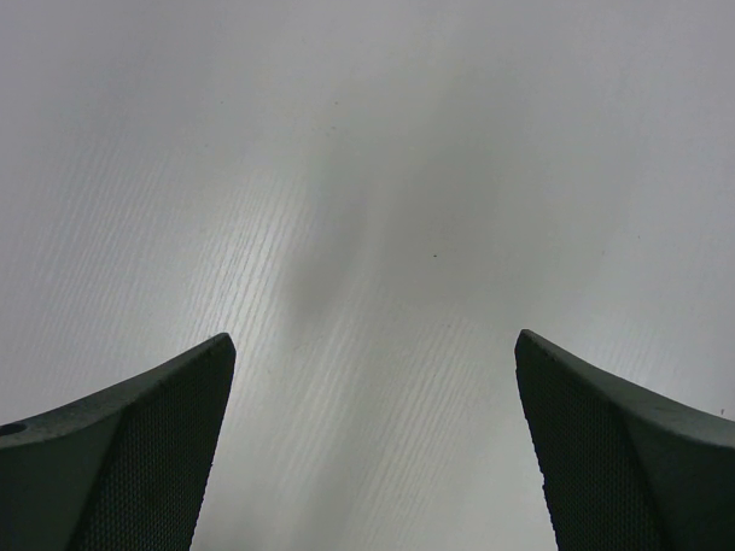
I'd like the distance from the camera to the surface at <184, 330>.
27.4 cm.

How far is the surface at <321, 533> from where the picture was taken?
29.1 cm.

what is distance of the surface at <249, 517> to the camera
28.6 cm.

